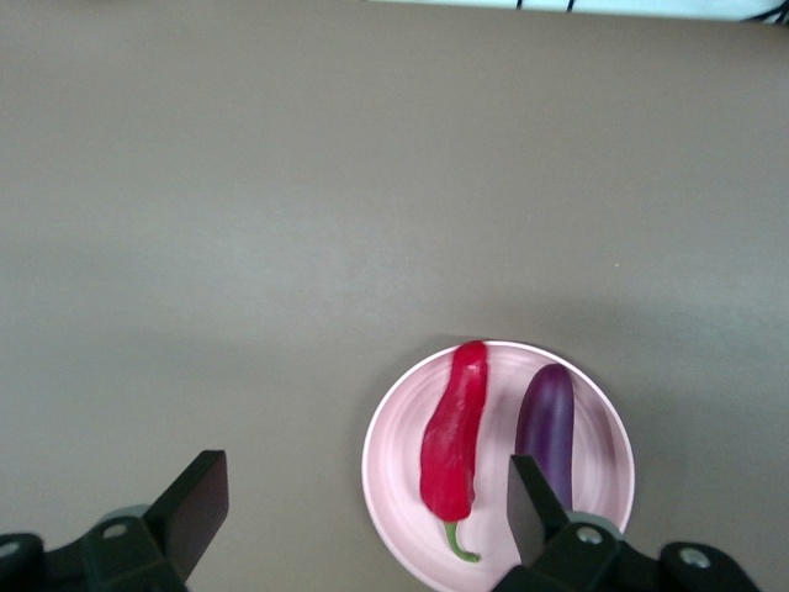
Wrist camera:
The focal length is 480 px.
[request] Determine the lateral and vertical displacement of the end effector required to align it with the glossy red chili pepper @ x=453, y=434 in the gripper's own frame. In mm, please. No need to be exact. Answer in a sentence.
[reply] The alignment correction needed for the glossy red chili pepper @ x=453, y=434 in the end effector's frame is 50 mm to the right and 51 mm down.
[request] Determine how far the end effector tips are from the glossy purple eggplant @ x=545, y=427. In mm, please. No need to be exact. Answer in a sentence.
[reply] Distance is 199 mm.
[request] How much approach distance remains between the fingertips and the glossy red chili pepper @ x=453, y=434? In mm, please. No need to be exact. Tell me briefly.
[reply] Still 181 mm.
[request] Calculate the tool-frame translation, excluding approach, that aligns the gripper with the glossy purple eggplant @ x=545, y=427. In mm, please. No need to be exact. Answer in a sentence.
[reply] To center the glossy purple eggplant @ x=545, y=427 on the tool axis, the gripper moves 111 mm to the right and 38 mm down.
